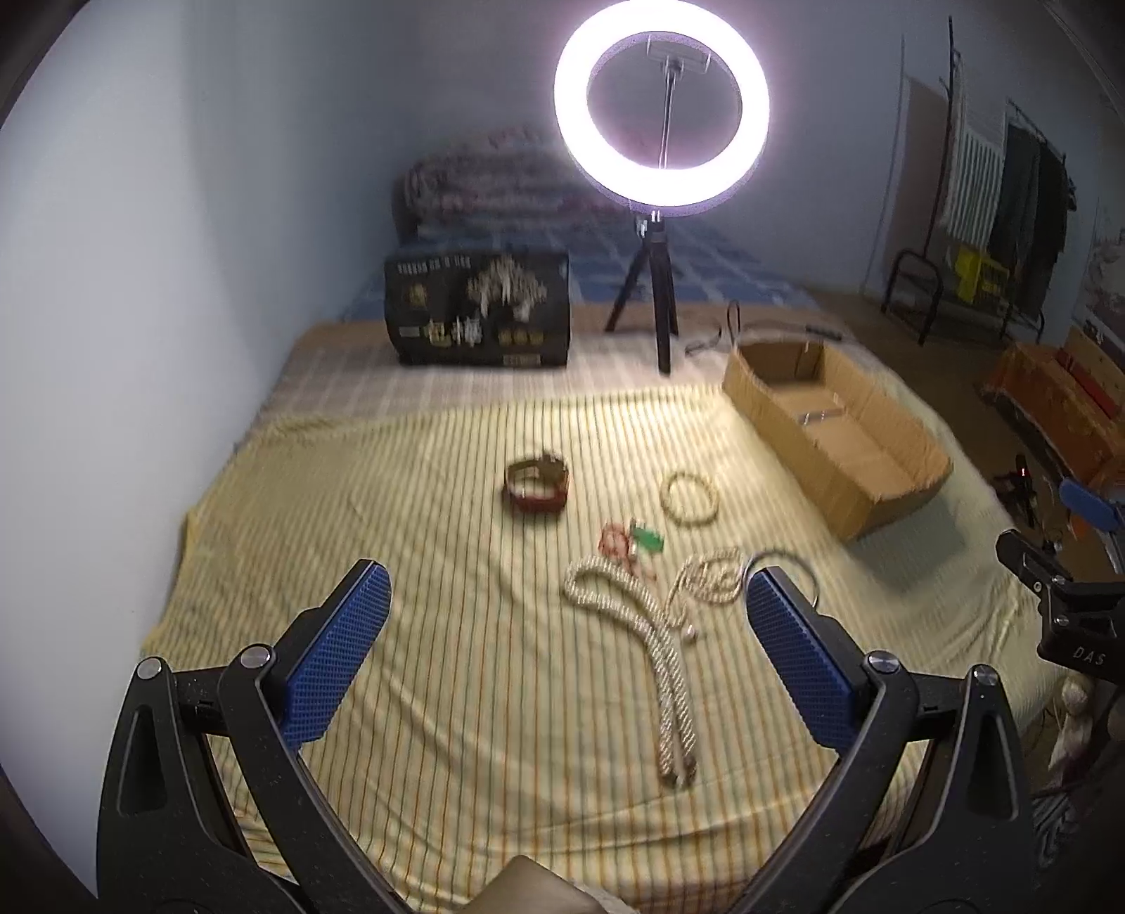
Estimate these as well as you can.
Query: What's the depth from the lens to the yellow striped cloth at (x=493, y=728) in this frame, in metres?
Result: Around 0.232 metres.
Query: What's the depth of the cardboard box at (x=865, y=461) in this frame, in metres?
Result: Around 0.404 metres.
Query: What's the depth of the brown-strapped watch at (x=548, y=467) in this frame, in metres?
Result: Around 0.395 metres.
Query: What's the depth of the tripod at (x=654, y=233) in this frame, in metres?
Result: Around 0.484 metres.
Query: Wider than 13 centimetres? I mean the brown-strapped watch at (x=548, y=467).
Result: No
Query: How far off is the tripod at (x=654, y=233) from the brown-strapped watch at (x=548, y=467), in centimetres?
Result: 32.2 centimetres or so.
